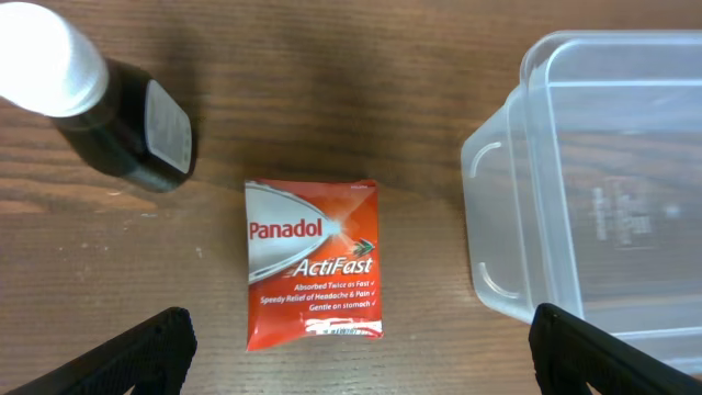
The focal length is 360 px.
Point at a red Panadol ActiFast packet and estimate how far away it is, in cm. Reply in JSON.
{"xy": [315, 261], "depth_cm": 17.7}
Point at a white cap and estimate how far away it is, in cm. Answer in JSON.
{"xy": [49, 60], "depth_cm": 10.5}
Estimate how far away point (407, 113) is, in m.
0.24
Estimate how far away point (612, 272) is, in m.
0.23
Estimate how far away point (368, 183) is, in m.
0.20
